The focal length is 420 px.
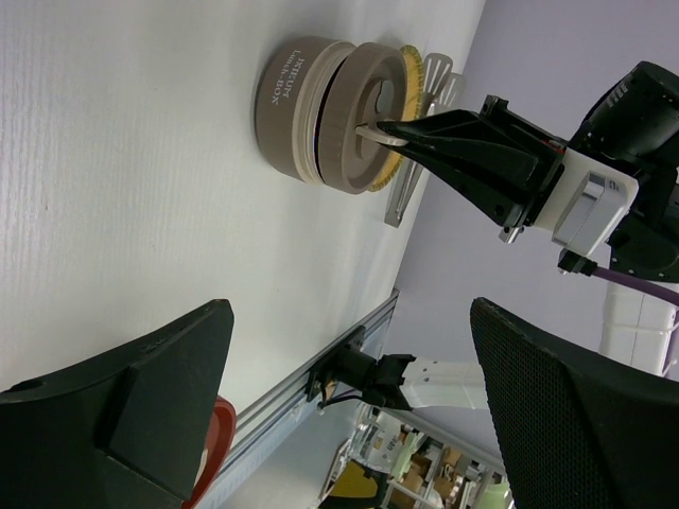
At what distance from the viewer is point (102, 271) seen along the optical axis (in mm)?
246

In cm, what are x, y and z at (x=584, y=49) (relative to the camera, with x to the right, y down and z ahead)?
(43.3, -37.3, 74.2)

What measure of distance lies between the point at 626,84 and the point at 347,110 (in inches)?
8.11

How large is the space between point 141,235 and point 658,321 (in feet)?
1.460

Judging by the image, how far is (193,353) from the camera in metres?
0.114

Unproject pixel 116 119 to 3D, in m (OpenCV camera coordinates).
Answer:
(-0.122, -0.072, 0.219)

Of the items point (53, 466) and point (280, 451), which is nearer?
point (53, 466)

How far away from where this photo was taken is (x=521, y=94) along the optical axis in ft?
2.644

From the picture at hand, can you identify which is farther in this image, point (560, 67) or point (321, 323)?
point (560, 67)

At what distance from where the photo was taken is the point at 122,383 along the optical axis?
80mm

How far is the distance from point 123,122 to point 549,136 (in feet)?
0.904

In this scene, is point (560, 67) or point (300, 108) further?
point (560, 67)

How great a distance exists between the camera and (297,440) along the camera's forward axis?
2.317ft

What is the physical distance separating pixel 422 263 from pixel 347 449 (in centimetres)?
56.7

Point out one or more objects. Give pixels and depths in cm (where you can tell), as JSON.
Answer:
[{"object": "box", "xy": [318, 117], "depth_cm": 29.5}, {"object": "yellow plate", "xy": [413, 85]}]

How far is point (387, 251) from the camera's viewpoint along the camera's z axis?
793 millimetres

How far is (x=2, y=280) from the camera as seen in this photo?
19.8 centimetres

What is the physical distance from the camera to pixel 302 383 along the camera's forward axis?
63.8cm
